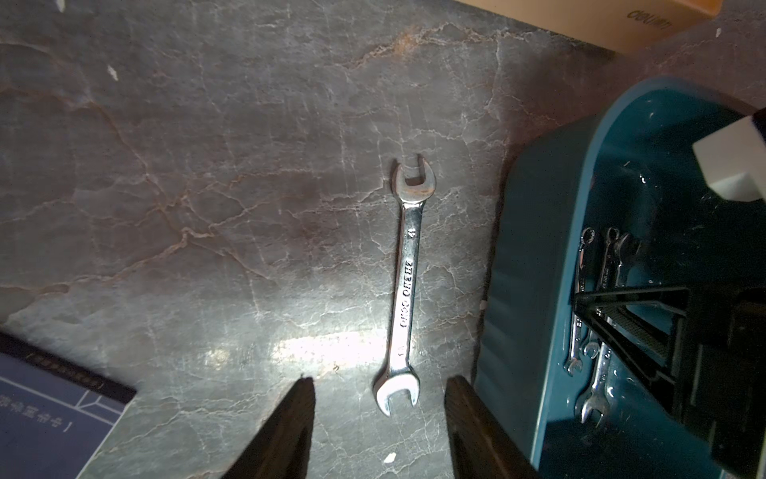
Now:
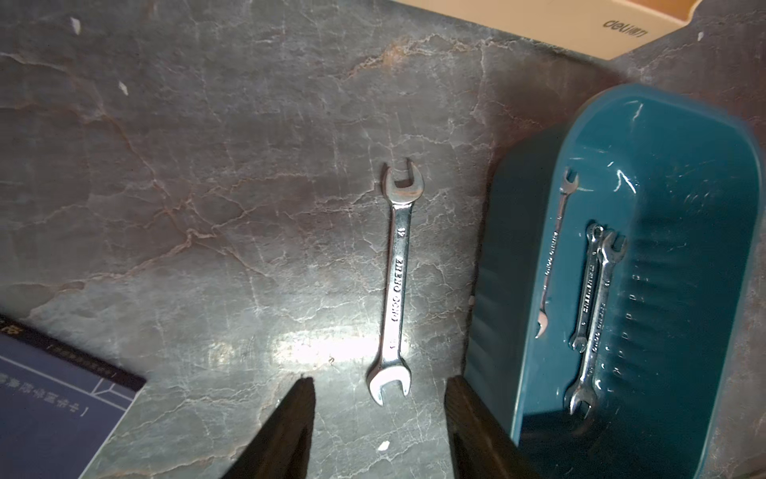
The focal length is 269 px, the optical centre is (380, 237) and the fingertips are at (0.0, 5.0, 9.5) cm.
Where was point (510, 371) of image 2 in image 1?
[528, 379]
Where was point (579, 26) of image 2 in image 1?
[602, 16]
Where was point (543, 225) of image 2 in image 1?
[570, 224]
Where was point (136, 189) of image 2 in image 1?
[126, 184]
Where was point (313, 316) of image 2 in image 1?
[317, 321]
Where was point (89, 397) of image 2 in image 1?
[73, 410]
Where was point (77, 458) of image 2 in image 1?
[61, 475]
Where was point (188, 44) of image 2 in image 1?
[184, 26]
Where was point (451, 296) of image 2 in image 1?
[462, 300]
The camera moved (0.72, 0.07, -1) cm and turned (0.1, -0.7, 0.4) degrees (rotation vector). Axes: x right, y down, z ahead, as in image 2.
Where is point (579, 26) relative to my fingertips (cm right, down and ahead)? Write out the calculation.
In image 1: (602, 16)
Lens distortion: small
Corrected for the turn = (602, 16) rotated by (-0.1, 0.7, -0.4) degrees = (606, 13)
Disparity in x = 606 - 579 = 27 px
Pixels from centre = 606 - 380 = 226 px
Depth = (focal length * move right - pixels from centre * move ahead) / disparity = (269 * 0.72 - 226 * (-1)) / 27 = (193.68 - (-226)) / 27 = 419.68 / 27 = 15.5 cm
Right of the camera ≈ 11.5 cm
Down from the camera ≈ -11.4 cm
Offset = (right, down, depth) - fingertips = (11.5, -11.4, 15.5) - (0.0, 5.0, 9.5) = (11.5, -16.4, 6.0) cm
If I closed now, would that point be between the fingertips? no
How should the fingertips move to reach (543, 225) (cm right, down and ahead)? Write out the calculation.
In image 1: (570, 224)
Lens distortion: small
Corrected for the turn = (570, 224) rotated by (-0.1, 0.7, -0.4) degrees = (575, 223)
Disparity in x = 575 - 543 = 32 px
Pixels from centre = 575 - 380 = 195 px
Depth = (focal length * move right - pixels from centre * move ahead) / disparity = (269 * 0.72 - 195 * (-1)) / 32 = (193.68 - (-195)) / 32 = 388.68 / 32 = 12.1 cm
Right of the camera = (x - centre x) * depth / focal length = (543 - 380) * 12.1 / 269 = 7.3 cm
Down from the camera = (y - centre y) * depth / focal length = (225 - 237) * 12.1 / 269 = -0.5 cm
Offset = (right, down, depth) - fingertips = (7.3, -0.5, 12.1) - (0.0, 5.0, 9.5) = (7.3, -5.5, 2.6) cm
If I closed now, would that point be between the fingertips? no
